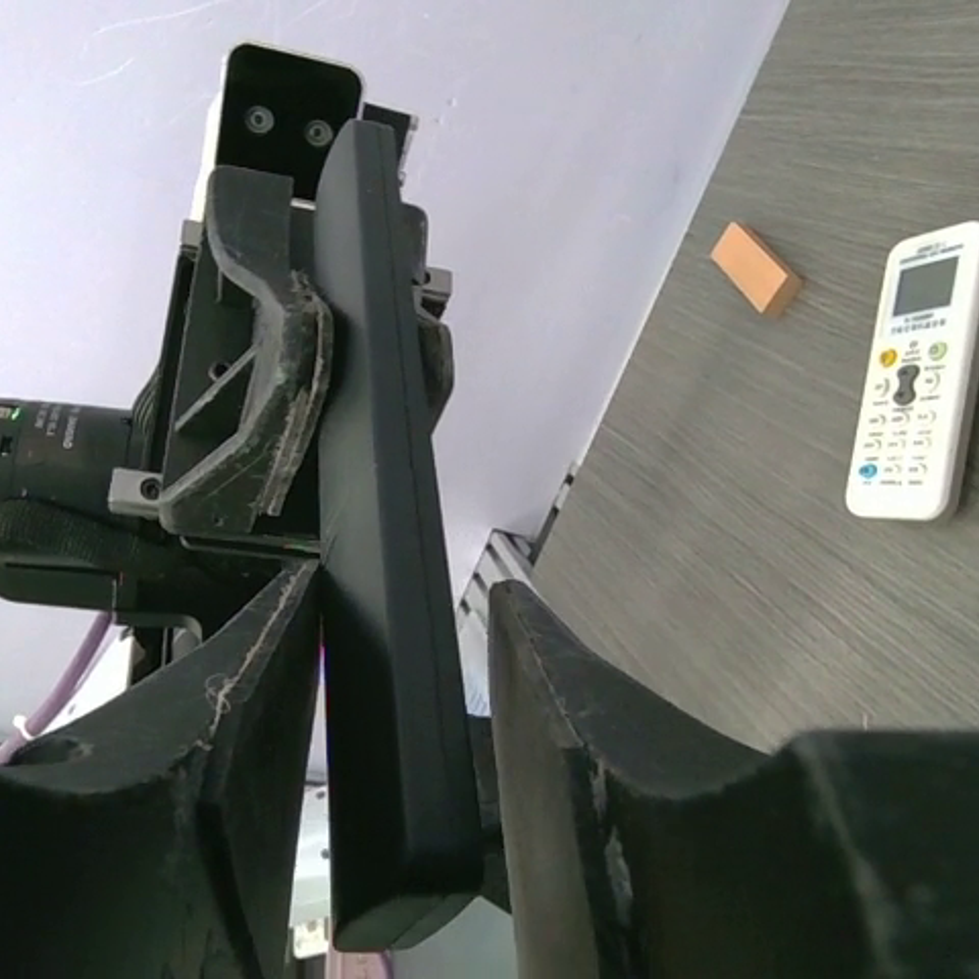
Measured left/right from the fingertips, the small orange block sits 19.7 centimeters right.
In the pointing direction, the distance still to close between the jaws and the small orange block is 34.4 centimeters.
